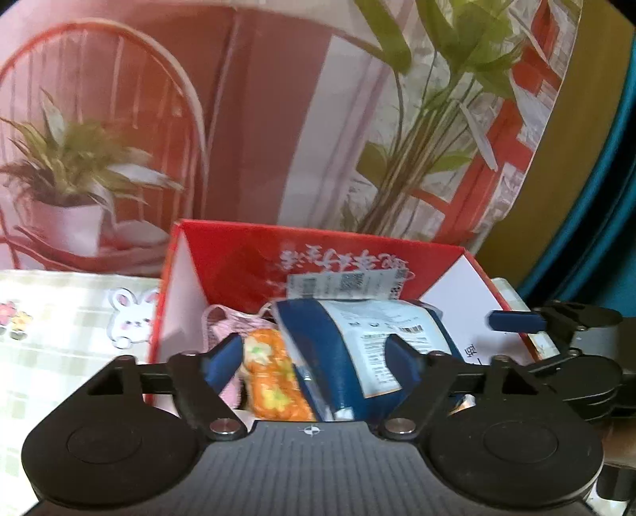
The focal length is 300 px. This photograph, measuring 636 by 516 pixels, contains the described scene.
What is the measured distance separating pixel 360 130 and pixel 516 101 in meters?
0.27

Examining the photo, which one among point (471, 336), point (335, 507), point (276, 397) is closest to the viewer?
point (335, 507)

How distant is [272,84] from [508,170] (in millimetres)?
397

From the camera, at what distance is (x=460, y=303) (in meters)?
0.30

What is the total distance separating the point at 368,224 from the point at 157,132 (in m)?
0.35

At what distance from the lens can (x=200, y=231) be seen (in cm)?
23.2

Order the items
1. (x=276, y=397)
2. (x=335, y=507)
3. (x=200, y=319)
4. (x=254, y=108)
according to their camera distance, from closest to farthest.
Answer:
(x=335, y=507), (x=276, y=397), (x=200, y=319), (x=254, y=108)

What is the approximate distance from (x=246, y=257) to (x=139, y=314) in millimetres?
152

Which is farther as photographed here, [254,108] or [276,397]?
[254,108]

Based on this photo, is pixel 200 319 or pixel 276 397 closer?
pixel 276 397

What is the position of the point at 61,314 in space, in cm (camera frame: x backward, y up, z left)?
(-25.1, -5.4, 29.1)

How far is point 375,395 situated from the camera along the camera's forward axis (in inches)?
7.32

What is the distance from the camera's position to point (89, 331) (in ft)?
0.82

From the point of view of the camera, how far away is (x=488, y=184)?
1.396 ft

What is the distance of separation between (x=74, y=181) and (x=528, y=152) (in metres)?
0.69

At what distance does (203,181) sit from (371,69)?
254 millimetres

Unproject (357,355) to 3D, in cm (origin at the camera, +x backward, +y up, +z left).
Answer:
(-20.2, -6.2, -3.2)

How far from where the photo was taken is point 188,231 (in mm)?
230

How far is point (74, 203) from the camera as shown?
30.5cm

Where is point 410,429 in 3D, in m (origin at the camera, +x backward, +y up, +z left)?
(-0.058, -0.037, -0.022)

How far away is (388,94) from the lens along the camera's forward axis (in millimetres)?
323

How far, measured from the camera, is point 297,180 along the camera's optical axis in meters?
0.40

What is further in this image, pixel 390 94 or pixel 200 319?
pixel 390 94
